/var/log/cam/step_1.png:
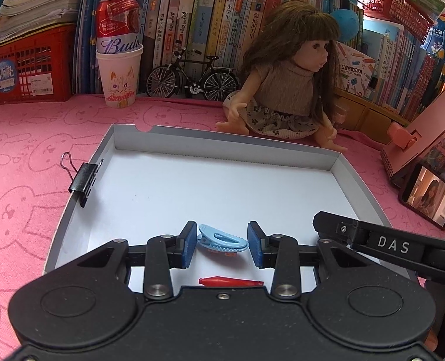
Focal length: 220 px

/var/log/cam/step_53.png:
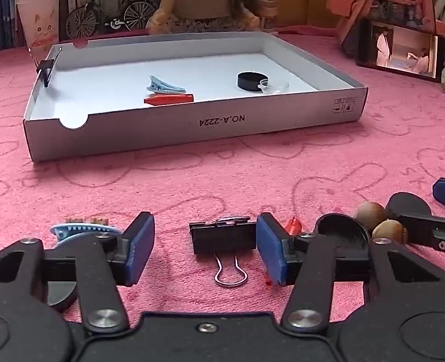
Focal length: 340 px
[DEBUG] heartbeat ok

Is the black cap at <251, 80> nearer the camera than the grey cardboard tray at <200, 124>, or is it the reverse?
the grey cardboard tray
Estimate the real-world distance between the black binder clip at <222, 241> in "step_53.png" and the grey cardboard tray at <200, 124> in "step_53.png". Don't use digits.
eleven centimetres
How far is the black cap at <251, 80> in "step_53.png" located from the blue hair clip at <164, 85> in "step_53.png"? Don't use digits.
ten centimetres
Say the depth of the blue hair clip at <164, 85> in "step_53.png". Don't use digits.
thirty-two centimetres
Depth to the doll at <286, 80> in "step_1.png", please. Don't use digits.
thirty centimetres
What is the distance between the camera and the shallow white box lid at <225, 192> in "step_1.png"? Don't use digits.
twenty-two centimetres
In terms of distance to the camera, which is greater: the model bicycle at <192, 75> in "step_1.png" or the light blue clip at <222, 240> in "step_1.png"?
the model bicycle
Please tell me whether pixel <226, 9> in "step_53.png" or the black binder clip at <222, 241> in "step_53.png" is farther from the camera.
pixel <226, 9> in "step_53.png"
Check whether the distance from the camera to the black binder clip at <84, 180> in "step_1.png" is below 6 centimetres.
no
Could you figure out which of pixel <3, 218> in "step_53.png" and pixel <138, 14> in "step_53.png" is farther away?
pixel <138, 14> in "step_53.png"
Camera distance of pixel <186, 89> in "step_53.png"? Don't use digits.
thirty-five centimetres
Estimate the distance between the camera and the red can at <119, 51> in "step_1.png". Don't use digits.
twenty-five centimetres
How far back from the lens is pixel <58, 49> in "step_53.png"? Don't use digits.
thirty-eight centimetres
